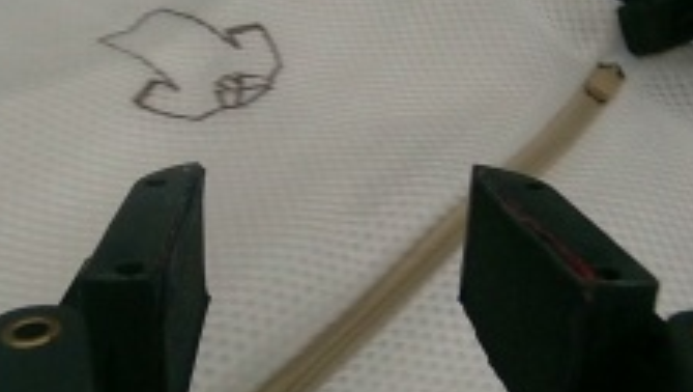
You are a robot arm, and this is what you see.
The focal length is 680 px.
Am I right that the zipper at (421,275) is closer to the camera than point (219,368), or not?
nope
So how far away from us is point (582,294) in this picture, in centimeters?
Somewhere near 7.3 cm.
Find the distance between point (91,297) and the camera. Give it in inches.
I'd say 3.0 in.
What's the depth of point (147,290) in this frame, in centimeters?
About 7.5 cm.
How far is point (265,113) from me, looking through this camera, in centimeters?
That's 24.5 cm.
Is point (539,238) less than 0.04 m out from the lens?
nope
